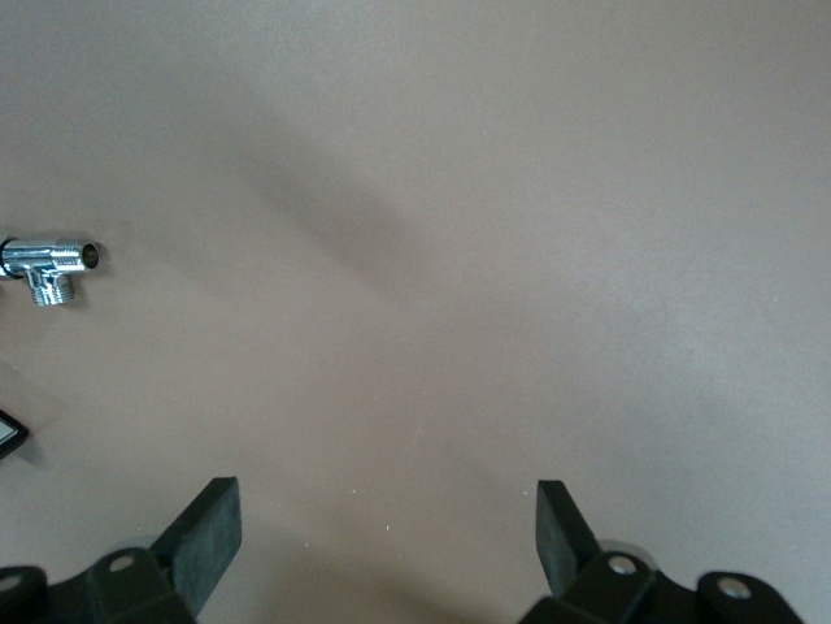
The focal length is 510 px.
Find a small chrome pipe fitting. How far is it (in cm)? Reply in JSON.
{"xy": [53, 260], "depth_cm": 27.9}
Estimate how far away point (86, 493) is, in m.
0.347
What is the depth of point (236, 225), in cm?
28.7
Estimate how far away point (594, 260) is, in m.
0.281
